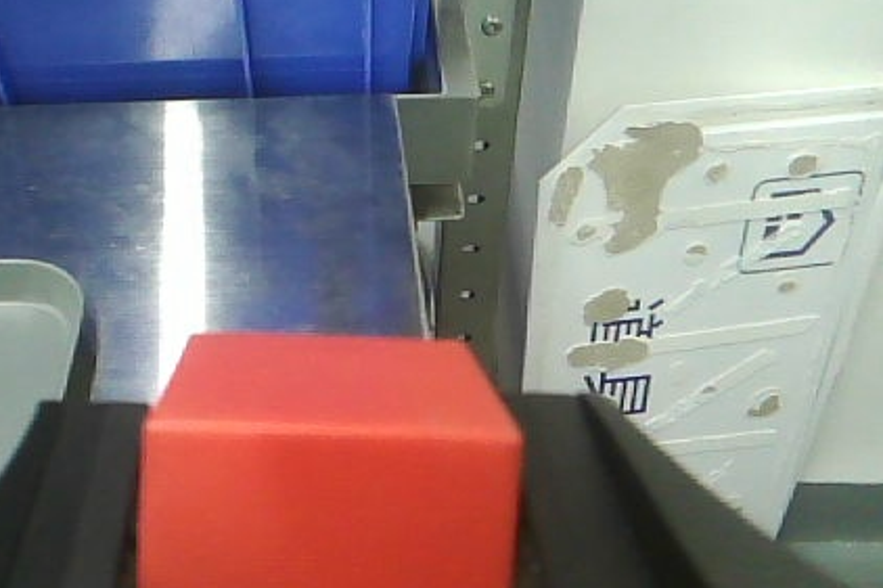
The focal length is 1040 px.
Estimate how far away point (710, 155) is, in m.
0.854
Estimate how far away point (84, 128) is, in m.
0.543
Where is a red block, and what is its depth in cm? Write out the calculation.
Pixel: (325, 545)
Edges: (141, 529), (513, 529)
Apparent size = 513 - 141 = 372 px
Actual size: about 3.2 cm
Distance = focal length * actual size / apparent size = 1040 * 3.2 / 372 = 8.9 cm
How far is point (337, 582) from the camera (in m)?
0.089
